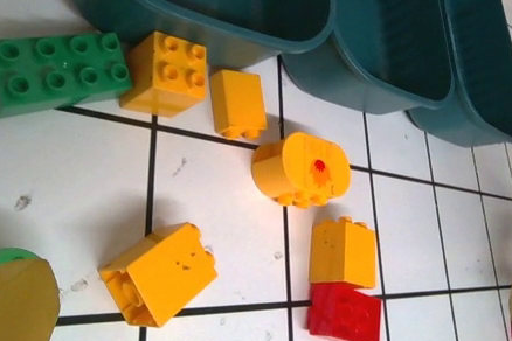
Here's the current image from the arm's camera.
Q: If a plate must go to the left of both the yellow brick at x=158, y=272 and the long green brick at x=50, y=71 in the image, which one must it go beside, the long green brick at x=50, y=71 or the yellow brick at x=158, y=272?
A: the long green brick
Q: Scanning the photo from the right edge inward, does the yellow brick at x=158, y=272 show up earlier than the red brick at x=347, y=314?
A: no
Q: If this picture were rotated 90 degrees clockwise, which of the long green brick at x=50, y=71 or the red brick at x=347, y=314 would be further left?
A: the red brick
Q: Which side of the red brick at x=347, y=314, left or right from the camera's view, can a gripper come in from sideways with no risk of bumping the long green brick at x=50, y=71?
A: right
